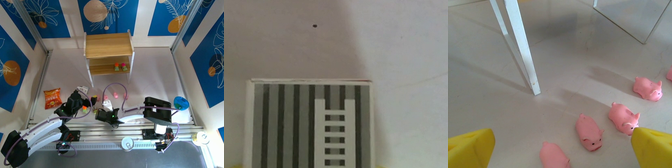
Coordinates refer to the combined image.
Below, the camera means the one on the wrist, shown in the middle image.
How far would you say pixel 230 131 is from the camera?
0.097 metres

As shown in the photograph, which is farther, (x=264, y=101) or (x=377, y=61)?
(x=377, y=61)

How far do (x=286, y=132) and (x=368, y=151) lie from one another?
0.017 metres

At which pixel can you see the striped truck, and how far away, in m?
(308, 149), 0.063 m

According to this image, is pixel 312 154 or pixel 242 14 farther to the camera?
pixel 242 14

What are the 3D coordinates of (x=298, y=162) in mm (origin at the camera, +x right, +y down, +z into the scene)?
(-7, 15, 62)

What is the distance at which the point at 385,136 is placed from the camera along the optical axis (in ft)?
0.331

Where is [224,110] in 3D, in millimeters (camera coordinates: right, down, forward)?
(-35, 8, 97)

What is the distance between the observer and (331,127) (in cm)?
6.4

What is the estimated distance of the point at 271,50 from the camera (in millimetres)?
101

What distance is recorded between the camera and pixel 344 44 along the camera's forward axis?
104 mm

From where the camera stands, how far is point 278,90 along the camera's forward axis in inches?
2.53

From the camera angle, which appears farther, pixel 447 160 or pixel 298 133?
pixel 447 160

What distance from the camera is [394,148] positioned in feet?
0.331

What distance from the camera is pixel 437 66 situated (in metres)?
0.106

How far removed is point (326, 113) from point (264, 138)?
0.51 inches

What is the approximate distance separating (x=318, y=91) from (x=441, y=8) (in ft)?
0.211
